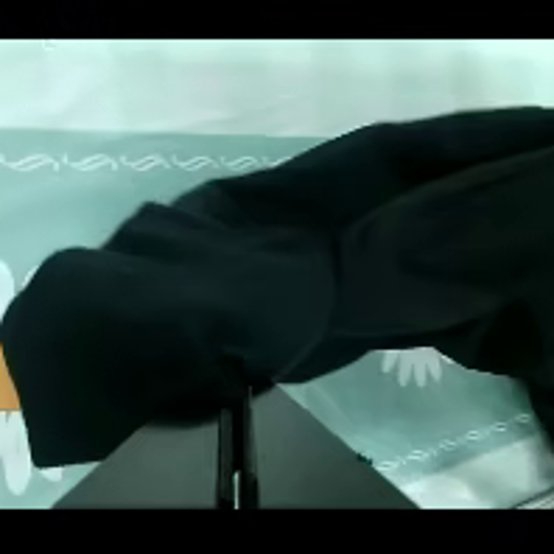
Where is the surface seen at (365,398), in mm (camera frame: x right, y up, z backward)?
(63, -88, -486)

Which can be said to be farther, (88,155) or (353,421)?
(353,421)

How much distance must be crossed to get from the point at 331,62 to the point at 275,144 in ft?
0.277

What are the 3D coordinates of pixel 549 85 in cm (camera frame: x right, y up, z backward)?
(25.5, 18.0, -64.5)

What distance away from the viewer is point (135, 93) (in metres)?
0.394

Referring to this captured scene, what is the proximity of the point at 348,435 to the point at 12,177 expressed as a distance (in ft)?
0.922

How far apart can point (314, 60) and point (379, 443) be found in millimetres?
279

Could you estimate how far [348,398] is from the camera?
47.6 cm

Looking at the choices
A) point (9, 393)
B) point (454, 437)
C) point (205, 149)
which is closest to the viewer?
point (9, 393)

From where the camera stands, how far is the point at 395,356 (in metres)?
0.506

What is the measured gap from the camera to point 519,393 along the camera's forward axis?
59.5 centimetres

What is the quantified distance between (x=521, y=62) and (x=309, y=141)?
0.267 m

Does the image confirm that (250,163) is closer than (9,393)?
No

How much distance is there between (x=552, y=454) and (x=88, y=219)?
477mm

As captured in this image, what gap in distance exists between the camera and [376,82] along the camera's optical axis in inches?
20.21

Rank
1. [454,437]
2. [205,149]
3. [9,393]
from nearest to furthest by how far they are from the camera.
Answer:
[9,393], [205,149], [454,437]

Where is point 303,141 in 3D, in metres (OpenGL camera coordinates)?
(0.018, 0.094, -0.468)

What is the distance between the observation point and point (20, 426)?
0.336 m

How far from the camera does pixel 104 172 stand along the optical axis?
377 mm

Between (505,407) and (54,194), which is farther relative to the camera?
(505,407)

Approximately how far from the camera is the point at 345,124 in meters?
0.493

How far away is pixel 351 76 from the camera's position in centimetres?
49.9

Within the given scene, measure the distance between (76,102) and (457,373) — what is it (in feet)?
1.169
